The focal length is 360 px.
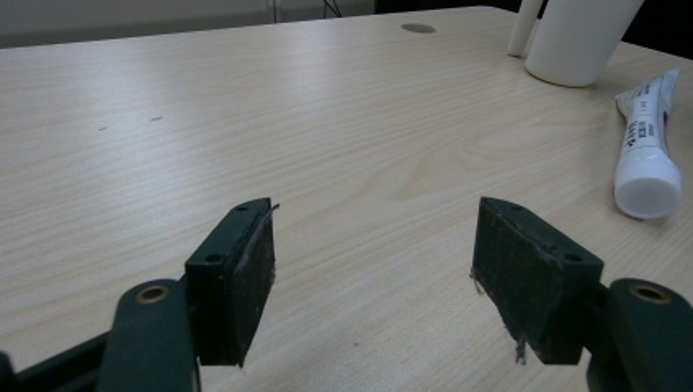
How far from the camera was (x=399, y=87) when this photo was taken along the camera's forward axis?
0.330 meters

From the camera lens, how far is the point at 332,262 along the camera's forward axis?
161mm

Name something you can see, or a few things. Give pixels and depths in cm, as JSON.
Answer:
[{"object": "white toothpaste tube", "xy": [649, 142], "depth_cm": 20.8}, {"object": "white cup", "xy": [582, 38], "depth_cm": 31.6}]

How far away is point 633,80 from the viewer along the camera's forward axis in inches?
14.76

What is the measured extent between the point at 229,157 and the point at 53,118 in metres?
0.145

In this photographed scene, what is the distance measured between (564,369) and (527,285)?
0.077m

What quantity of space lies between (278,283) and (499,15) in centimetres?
64.8

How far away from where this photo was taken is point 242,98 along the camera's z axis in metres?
0.293

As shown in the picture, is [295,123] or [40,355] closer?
[40,355]

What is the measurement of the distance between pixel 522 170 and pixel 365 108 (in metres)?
0.128

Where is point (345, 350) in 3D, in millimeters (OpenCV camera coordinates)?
(0, 56, 129)

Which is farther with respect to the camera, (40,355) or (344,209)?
(344,209)

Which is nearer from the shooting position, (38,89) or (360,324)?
(360,324)

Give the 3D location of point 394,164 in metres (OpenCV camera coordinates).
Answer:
(0.031, -0.021, 0.228)

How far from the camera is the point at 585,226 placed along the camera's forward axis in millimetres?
190

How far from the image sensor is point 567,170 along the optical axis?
232 millimetres

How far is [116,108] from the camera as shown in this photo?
271 millimetres

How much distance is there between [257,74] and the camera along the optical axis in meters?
0.339
